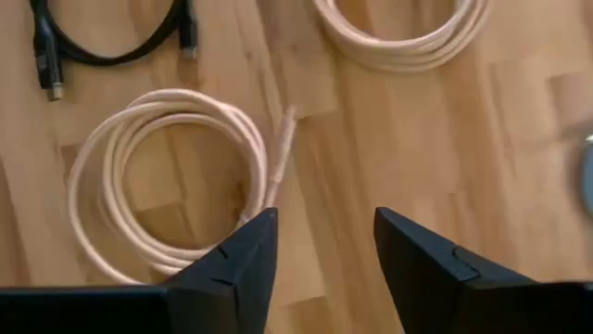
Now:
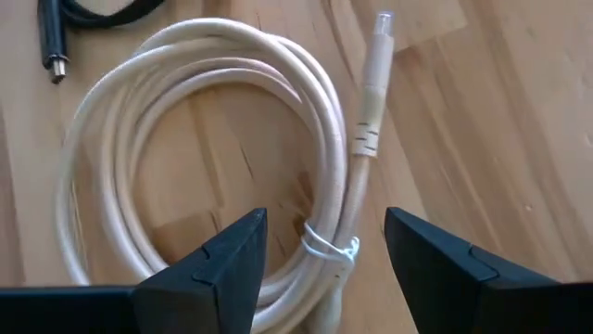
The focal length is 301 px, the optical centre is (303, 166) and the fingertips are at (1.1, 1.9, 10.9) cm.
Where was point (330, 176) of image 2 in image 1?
[256, 188]
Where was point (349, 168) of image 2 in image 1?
[266, 187]
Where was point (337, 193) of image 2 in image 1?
[261, 197]
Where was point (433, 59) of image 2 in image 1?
[317, 126]
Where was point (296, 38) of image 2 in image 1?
[241, 104]
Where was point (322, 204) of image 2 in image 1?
[252, 202]
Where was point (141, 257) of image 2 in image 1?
[135, 234]
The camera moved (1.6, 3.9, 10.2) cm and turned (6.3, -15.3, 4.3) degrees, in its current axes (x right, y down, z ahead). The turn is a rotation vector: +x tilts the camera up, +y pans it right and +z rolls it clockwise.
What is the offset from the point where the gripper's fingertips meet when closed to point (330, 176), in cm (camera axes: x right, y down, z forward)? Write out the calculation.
In image 1: (256, 188)
Lens distortion: small
Without the rotation = (256, 188) rotated by (-6.3, 15.3, -4.3) degrees = (340, 222)
Parallax in y = 222 - 176 = 46 px
Pixels from centre = 222 - 166 = 56 px
Depth = (focal length * move down - pixels from centre * move ahead) / parallax = (301 * 3.9 - 56 * 10.2) / 46 = (1173.9 - 571.2) / 46 = 602.7 / 46 = 13.1 cm
Right of the camera = (x - centre x) * depth / focal length = (330 - 303) * 13.1 / 301 = 1.2 cm
Down from the camera = (y - centre y) * depth / focal length = (176 - 166) * 13.1 / 301 = 0.4 cm
Offset = (right, down, depth) - fingertips = (1.2, 0.4, 13.1) - (1.1, 1.9, 10.9) = (0.1, -1.5, 2.2) cm
If I closed now, would that point be between the fingertips? no
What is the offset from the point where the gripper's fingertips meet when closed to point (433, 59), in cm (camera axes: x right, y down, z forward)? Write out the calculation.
In image 1: (317, 126)
Lens distortion: small
Without the rotation = (317, 126) rotated by (-6.3, 15.3, -4.3) degrees = (398, 154)
Parallax in y = 154 - 59 = 95 px
Pixels from centre = 154 - 166 = -12 px
Depth = (focal length * move down - pixels from centre * move ahead) / parallax = (301 * 3.9 - (-12) * 10.2) / 95 = (1173.9 - (-122.4)) / 95 = 1296.3 / 95 = 13.6 cm
Right of the camera = (x - centre x) * depth / focal length = (433 - 303) * 13.6 / 301 = 5.9 cm
Down from the camera = (y - centre y) * depth / focal length = (59 - 166) * 13.6 / 301 = -4.8 cm
Offset = (right, down, depth) - fingertips = (5.9, -4.8, 13.6) - (1.1, 1.9, 10.9) = (4.8, -6.7, 2.7) cm
If I closed now, would that point be between the fingertips? no
